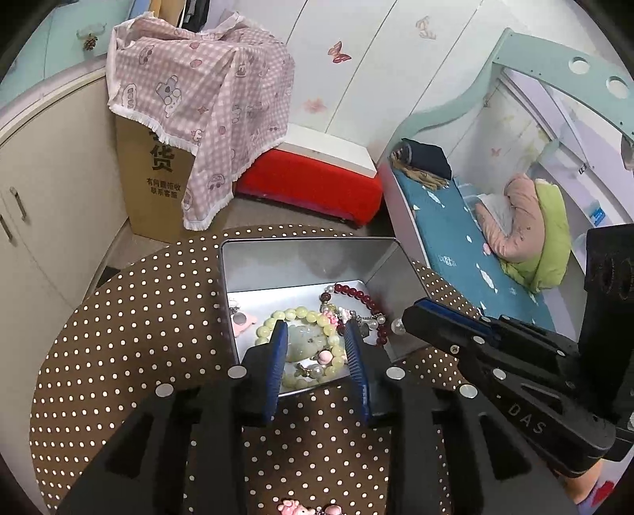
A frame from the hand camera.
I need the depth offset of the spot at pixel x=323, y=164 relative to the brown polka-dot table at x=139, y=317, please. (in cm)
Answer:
98.1
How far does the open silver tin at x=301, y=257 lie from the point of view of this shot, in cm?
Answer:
17.8
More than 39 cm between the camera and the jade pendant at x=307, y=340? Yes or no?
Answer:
no
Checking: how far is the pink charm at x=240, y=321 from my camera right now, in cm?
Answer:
17.6
